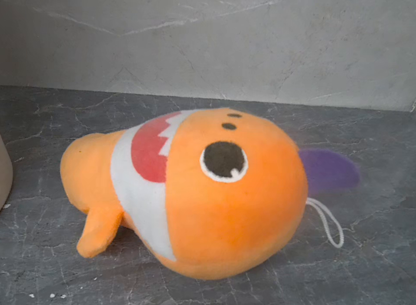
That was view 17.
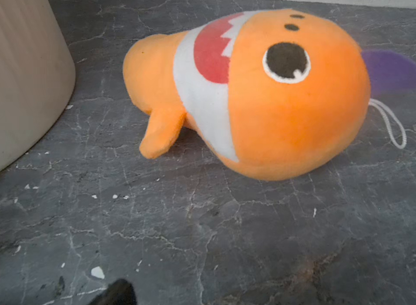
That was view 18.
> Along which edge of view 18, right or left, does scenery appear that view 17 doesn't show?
left
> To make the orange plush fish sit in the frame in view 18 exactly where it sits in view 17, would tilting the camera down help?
no
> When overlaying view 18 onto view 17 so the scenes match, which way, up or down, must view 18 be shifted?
down
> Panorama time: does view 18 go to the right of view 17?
no
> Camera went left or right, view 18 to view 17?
right
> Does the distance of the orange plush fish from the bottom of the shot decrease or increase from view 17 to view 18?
increase
